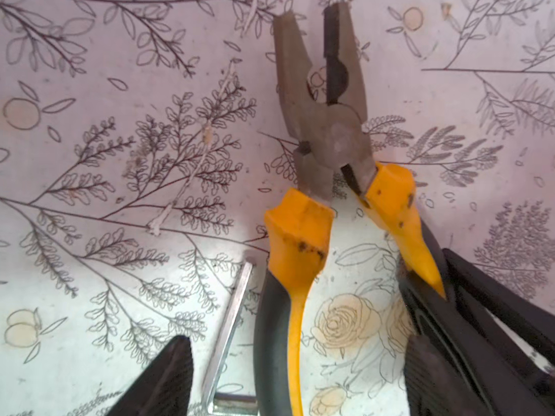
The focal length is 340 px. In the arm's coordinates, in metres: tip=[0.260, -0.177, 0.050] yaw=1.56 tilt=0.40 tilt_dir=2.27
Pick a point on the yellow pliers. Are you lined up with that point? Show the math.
Yellow pliers: pixel (333, 149)
Spot straight below the gripper: (277, 308)
Offset right in the picture ≈ 0.019 m
Offset up in the picture ≈ 0.049 m
Picture right, in the arm's axes = (cos(yaw), sin(yaw)) = (cos(1.56), sin(1.56)) = (0.011, 1.000)
Picture up, in the arm's axes = (-sin(yaw), cos(yaw)) = (-1.000, 0.011)
Move = offset right × picture right + offset up × picture up = 0.019 × (0.011, 1.000) + 0.049 × (-1.000, 0.011) = (-0.049, 0.020) m
Target = tip + move = (0.260, -0.177) + (-0.049, 0.020) = (0.211, -0.157) m
Distance to move = √((-0.049)² + 0.020²) = 0.053 m
Lined up (within 0.02 m)? 0.053 ≥ 0.02, so no
